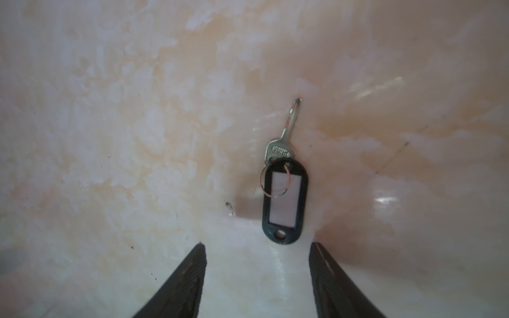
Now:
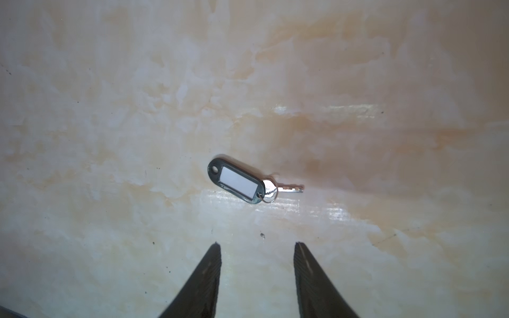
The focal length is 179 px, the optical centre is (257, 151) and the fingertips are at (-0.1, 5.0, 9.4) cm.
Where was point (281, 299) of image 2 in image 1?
[277, 291]
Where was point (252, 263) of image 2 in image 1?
[229, 246]
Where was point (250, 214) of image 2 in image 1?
[206, 181]
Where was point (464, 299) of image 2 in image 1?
out of view
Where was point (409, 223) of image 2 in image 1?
[427, 115]
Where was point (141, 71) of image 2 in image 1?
[65, 53]
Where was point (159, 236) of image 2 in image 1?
[134, 237]
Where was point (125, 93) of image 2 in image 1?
[61, 85]
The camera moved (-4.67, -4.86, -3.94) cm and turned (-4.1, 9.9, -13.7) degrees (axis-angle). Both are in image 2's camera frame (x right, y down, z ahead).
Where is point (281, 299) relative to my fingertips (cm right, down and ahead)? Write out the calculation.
Match in image 1: (277, 291)
Lens distortion: small
Corrected for the turn = (277, 291) rotated by (4.1, -9.9, 13.7) degrees = (215, 270)
Shift in x = 215 − 281 = -66 px
Pixels from centre = 215 − 257 = -42 px
Depth = (focal length × move right − pixels from centre × move ahead) / shift = (179 × (-4.67) − (-42) × (-3.94)) / (-66) = (-835.93 − 165.48) / (-66) = -1001.41 / (-66) = 15.2 cm
Right of the camera ≈ 2.1 cm
Down from the camera ≈ 11.8 cm
From the fingertips = (right, down, depth) − fingertips = (2.1, 11.8, 15.2) − (-0.1, 5.0, 9.4) = (2.2, 6.8, 5.8) cm
Between the fingers? no
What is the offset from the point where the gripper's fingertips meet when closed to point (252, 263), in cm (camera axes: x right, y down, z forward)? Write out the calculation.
Match in image 1: (229, 246)
Lens distortion: small
Corrected for the turn = (229, 246) rotated by (4.1, -9.9, 13.7) degrees = (177, 222)
Shift in x = 177 − 252 = -75 px
Pixels from centre = 177 − 257 = -80 px
Depth = (focal length × move right − pixels from centre × move ahead) / shift = (179 × (-4.67) − (-80) × (-3.94)) / (-75) = (-835.93 − 315.2) / (-75) = -1151.13 / (-75) = 15.3 cm
Right of the camera ≈ -0.4 cm
Down from the camera ≈ 9.0 cm
From the fingertips = (right, down, depth) − fingertips = (-0.4, 9.0, 15.3) − (-0.1, 5.0, 9.4) = (-0.3, 4.0, 5.9) cm
Between the fingers? no
